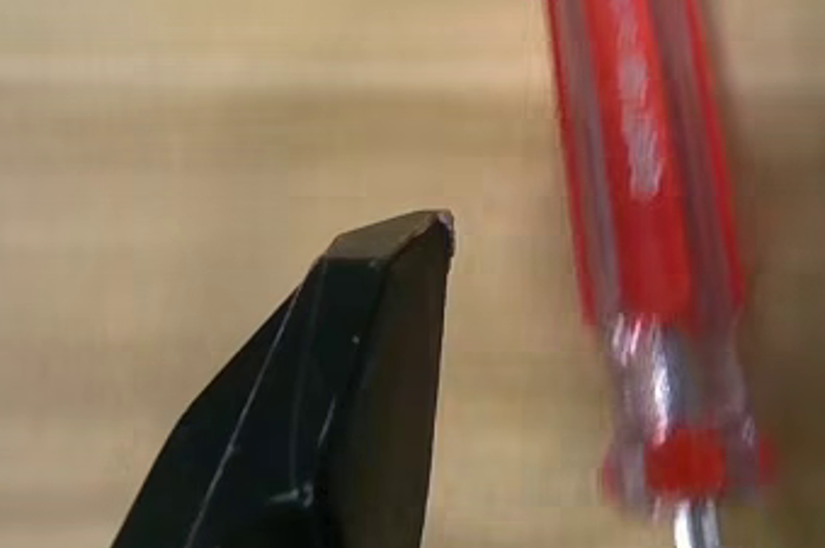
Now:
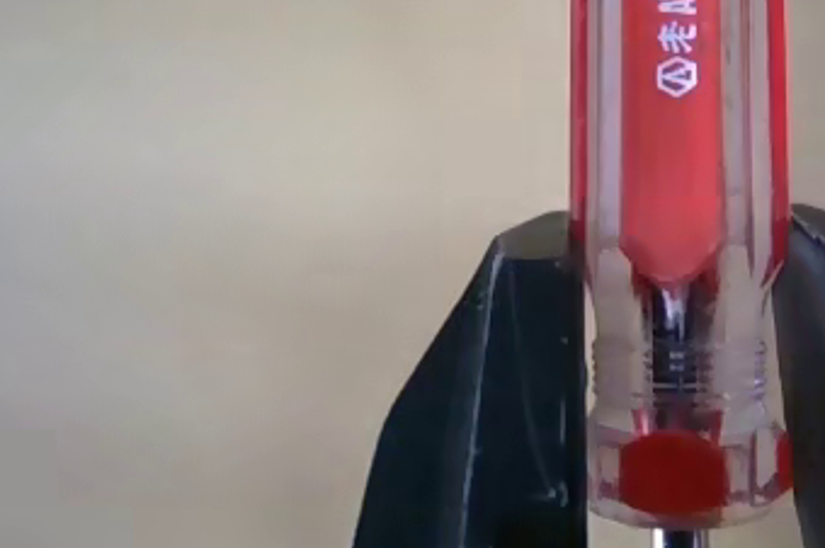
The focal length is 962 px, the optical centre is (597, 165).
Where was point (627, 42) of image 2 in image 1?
moved
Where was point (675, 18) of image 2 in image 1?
moved
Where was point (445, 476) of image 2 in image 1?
on the gripper
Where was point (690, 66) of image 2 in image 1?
moved
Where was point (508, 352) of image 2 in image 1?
on the gripper
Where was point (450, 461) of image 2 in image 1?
on the gripper
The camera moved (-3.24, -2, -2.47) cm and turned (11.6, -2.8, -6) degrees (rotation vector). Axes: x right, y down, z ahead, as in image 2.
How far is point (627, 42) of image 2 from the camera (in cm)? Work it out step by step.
Match in image 1: it moved, so can't triangulate
Estimated depth: about 10.1 cm
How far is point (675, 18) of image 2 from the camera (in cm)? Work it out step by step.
Match in image 1: it moved, so can't triangulate
Estimated depth: about 9.9 cm
